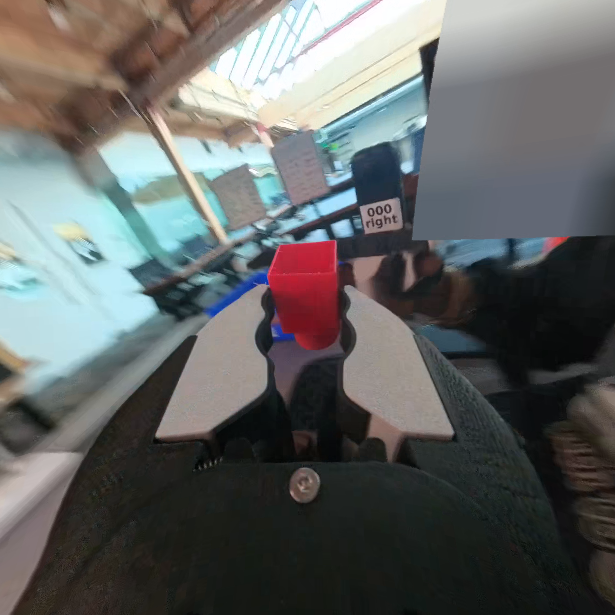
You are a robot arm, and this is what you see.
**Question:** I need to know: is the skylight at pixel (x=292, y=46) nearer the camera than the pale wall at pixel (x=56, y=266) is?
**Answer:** No

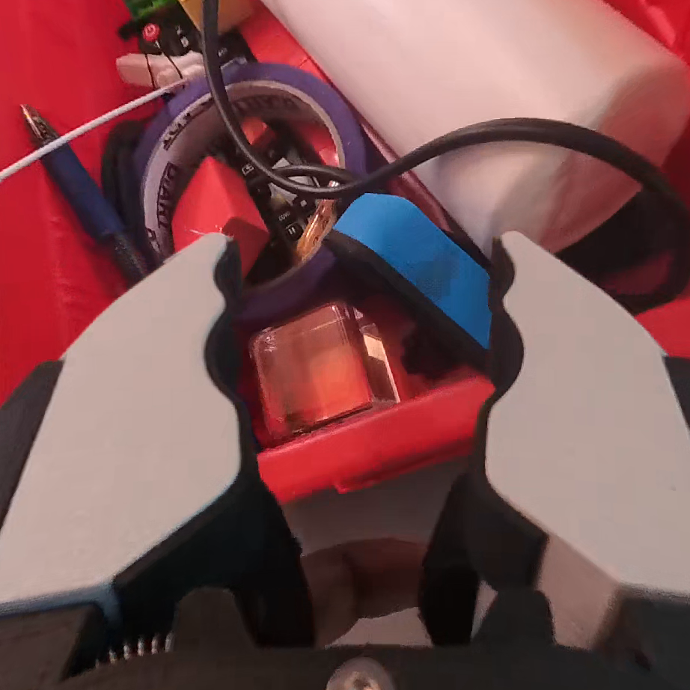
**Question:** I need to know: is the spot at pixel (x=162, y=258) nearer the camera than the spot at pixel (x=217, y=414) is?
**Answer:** No

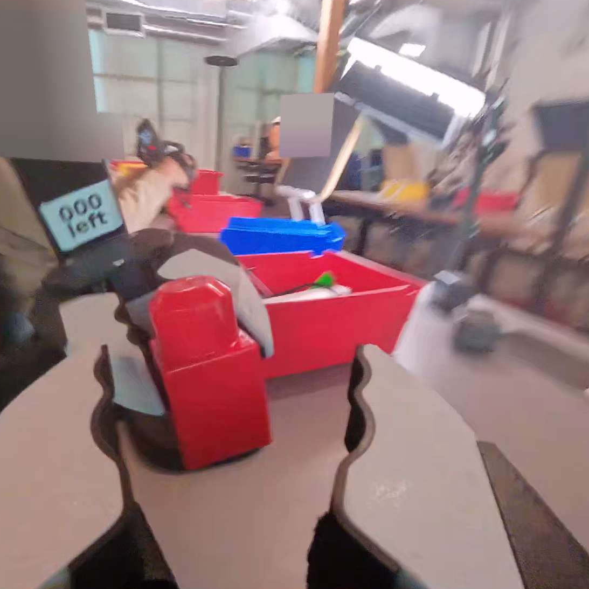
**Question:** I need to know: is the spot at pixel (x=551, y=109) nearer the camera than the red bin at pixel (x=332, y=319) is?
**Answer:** No

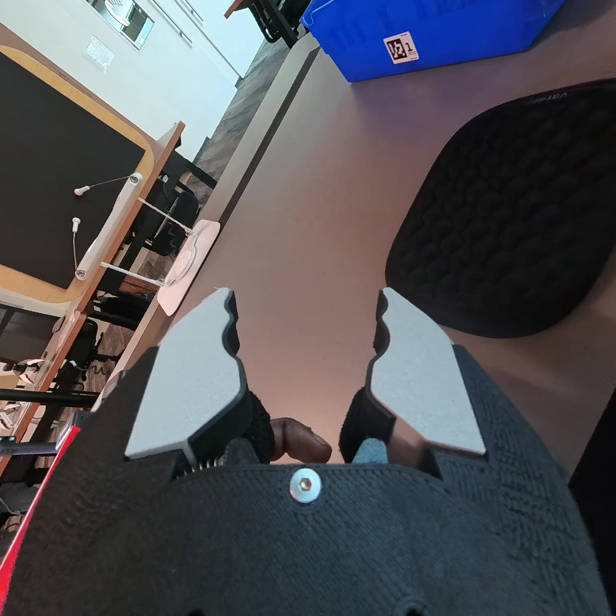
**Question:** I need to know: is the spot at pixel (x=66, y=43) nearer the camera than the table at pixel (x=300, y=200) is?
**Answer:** No

